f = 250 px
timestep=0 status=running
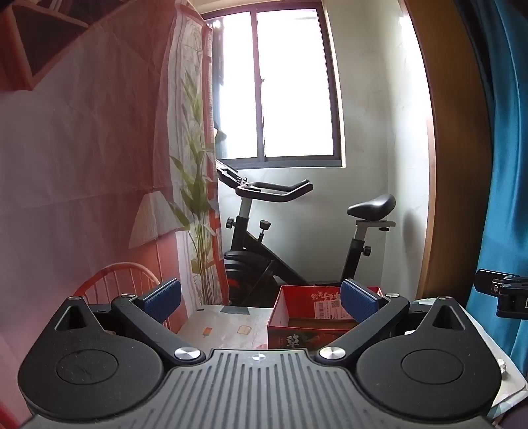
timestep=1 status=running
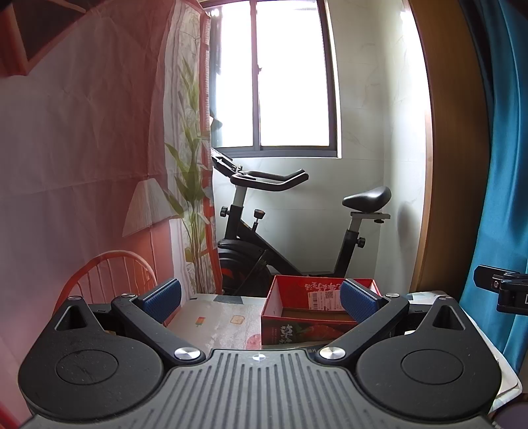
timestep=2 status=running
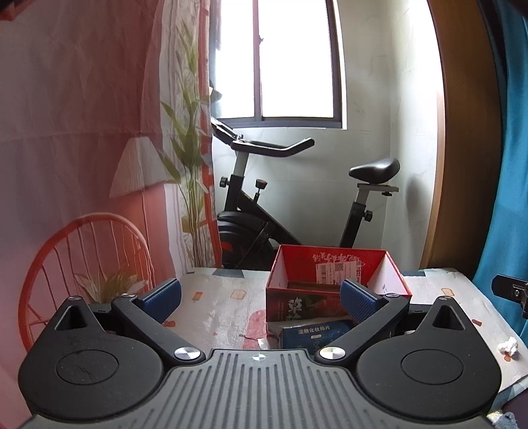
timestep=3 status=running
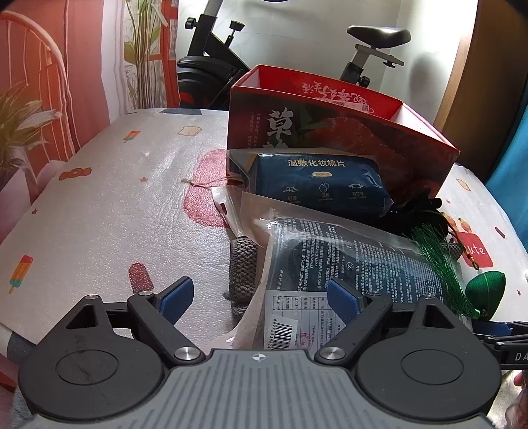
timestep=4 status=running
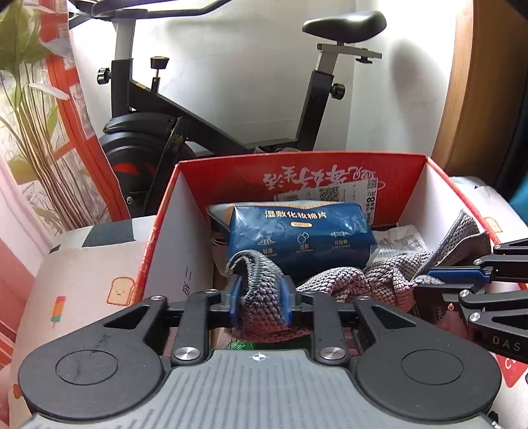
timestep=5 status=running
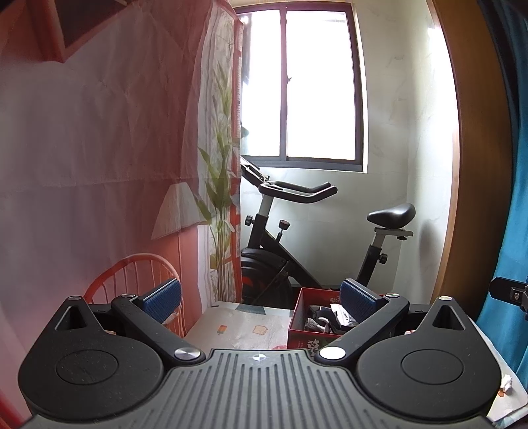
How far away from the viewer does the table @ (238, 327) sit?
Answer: 71.7 cm
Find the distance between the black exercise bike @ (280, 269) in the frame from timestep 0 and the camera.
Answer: 122.6 cm
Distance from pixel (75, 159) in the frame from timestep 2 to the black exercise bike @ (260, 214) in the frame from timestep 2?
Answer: 90.8 cm
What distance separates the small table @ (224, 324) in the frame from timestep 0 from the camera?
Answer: 75.0 cm
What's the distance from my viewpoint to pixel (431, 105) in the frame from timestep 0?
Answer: 66.7 cm
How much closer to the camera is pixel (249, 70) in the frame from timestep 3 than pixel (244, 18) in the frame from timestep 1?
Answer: 54.9 cm
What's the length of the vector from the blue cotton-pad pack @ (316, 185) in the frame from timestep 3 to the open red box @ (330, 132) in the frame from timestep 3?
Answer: 8.8 cm
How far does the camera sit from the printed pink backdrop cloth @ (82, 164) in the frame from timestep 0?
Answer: 35.1 cm
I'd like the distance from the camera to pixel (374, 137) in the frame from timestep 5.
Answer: 126.8 cm
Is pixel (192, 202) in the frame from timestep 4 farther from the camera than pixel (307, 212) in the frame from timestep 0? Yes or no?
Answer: No
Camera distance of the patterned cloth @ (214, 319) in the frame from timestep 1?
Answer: 72.2 cm
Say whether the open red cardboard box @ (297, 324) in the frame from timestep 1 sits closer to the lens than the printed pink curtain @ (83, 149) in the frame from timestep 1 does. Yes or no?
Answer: No
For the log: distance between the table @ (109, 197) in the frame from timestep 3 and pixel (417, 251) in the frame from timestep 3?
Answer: 37.3 cm
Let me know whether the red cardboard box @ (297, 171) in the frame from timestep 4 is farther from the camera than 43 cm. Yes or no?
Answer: No
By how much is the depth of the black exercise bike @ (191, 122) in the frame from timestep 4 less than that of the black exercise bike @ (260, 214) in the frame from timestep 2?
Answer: 49.9 cm
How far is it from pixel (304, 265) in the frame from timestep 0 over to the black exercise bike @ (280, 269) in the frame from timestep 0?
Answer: 32.5 cm
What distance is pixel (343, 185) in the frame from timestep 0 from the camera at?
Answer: 137.2 cm
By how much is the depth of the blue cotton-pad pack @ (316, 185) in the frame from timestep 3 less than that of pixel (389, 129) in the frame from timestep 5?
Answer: 101.6 cm
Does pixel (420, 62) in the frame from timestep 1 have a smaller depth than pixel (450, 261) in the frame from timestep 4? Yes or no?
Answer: No
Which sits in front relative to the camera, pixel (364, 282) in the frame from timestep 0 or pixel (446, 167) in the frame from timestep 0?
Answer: Pixel (446, 167) in the frame from timestep 0
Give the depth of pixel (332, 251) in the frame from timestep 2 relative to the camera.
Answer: 65.6 cm
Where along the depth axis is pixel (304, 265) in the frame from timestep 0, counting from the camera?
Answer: 150.1 cm
